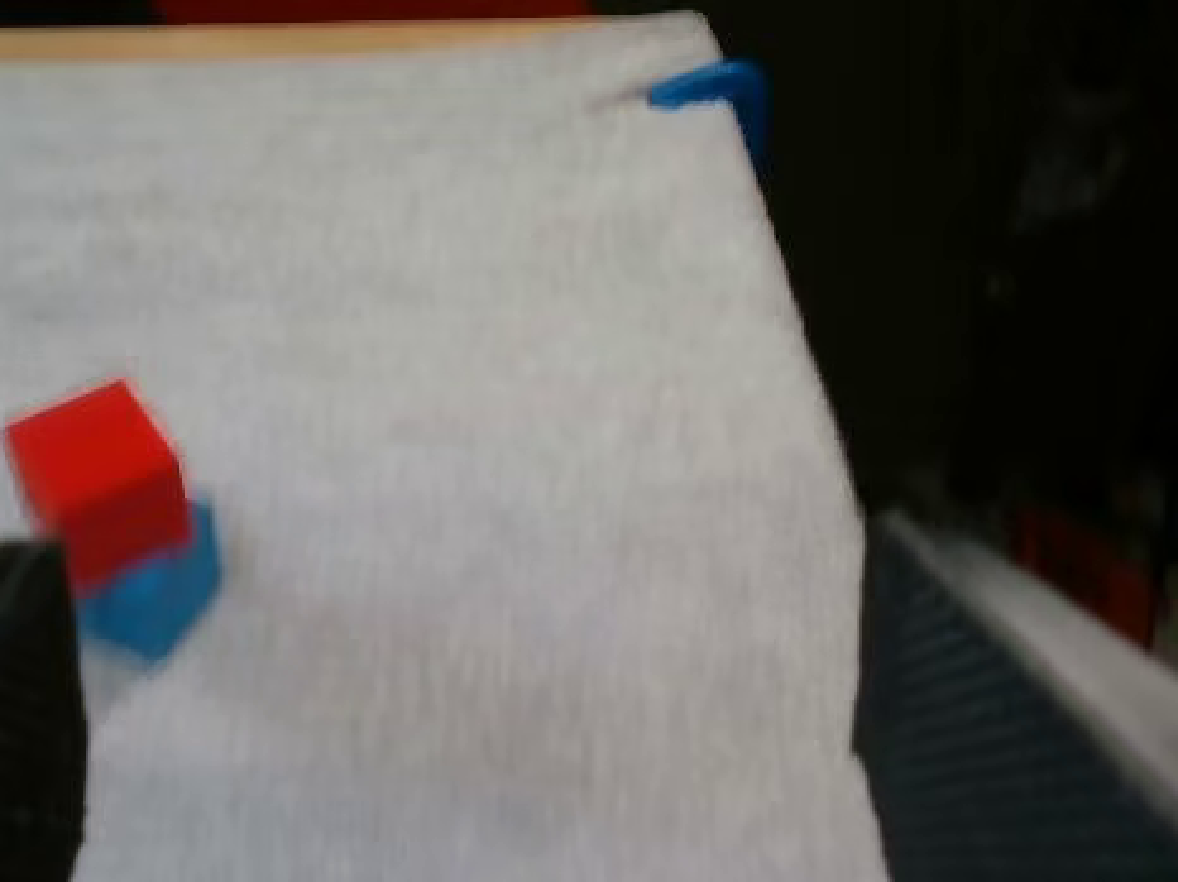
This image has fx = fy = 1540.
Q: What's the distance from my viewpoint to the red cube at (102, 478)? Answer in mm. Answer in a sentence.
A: From the lens, the red cube at (102, 478) is about 419 mm away.
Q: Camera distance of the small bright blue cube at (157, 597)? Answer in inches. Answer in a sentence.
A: The camera sees the small bright blue cube at (157, 597) at a depth of 17.7 in.
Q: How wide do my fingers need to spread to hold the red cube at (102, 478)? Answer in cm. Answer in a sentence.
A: From the image, the width of the red cube at (102, 478) is estimated at 4.0 cm.
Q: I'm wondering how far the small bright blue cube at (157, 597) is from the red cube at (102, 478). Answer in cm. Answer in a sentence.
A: The real-world distance between the red cube at (102, 478) and the small bright blue cube at (157, 597) is approximately 4.9 cm.
